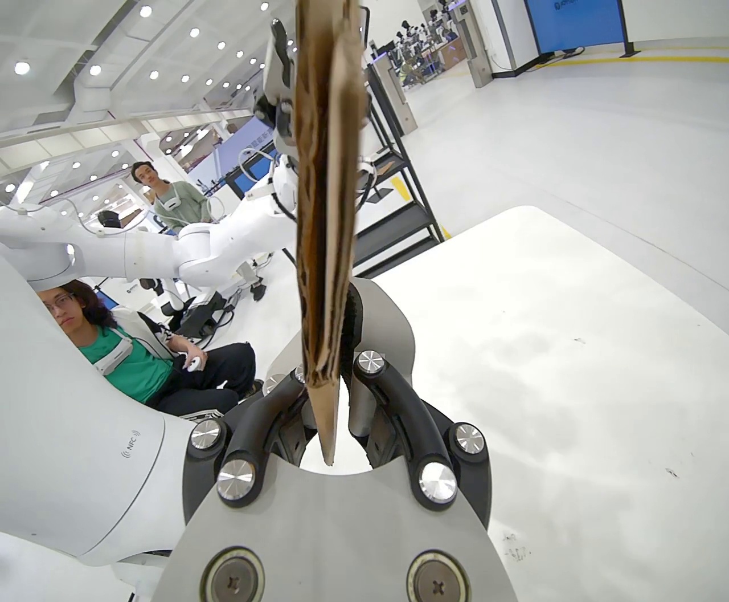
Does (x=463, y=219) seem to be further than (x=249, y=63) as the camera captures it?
No

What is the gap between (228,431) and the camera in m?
0.078

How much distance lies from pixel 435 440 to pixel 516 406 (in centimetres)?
36.3

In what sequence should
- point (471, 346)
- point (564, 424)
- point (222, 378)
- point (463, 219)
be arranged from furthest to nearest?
point (463, 219) > point (222, 378) > point (471, 346) > point (564, 424)

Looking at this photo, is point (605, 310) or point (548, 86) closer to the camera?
point (605, 310)

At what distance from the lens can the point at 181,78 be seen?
4672 millimetres

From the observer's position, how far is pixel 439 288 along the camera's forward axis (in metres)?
0.586

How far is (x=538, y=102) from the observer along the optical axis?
2.460 m

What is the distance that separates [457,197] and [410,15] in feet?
13.871

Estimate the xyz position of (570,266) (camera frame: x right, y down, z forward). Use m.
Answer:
(0.381, -0.046, 0.433)

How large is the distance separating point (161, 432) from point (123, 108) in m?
6.162

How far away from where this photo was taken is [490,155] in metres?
2.333

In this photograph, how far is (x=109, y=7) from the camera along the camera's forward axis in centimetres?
280.0

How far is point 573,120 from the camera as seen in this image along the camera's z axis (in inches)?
75.31

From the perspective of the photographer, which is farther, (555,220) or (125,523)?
(555,220)

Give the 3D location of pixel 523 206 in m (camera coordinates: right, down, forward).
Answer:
(0.411, -0.200, 0.603)

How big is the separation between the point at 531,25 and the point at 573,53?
622mm

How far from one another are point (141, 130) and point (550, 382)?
249.22 inches

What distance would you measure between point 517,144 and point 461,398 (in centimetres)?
261.0

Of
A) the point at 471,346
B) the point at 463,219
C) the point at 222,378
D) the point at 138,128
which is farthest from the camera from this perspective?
the point at 138,128

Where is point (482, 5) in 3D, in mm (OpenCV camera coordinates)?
(1712, -3497, 2969)

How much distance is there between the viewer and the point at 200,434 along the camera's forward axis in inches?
2.95

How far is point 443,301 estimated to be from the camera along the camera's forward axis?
55.3 cm
